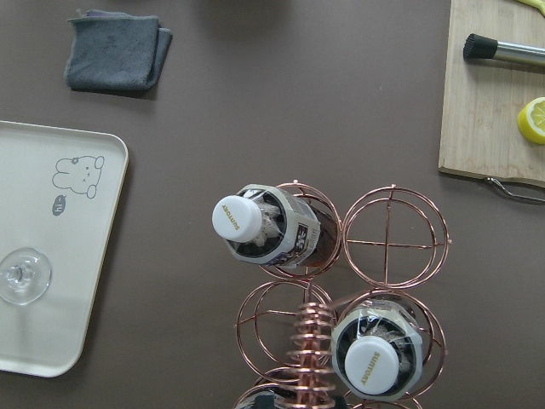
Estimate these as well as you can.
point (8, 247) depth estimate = 504 millimeters
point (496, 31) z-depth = 576 millimeters
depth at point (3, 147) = 539 millimeters
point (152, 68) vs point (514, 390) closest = Point (514, 390)
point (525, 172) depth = 516 millimeters
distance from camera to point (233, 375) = 466 millimeters
